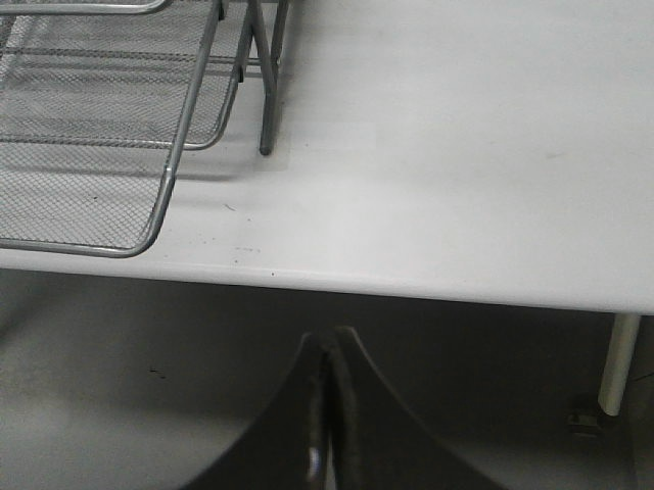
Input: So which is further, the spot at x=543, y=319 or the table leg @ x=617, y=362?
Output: It would be the spot at x=543, y=319.
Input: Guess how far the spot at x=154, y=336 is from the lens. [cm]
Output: 115.1 cm from the camera.
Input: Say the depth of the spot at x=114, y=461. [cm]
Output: Maybe 104.9 cm.
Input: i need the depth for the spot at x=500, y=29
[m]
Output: About 0.486 m.
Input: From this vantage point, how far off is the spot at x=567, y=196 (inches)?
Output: The spot at x=567, y=196 sits about 16.0 in away.
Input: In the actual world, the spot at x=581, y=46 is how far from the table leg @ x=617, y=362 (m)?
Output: It's about 0.620 m.
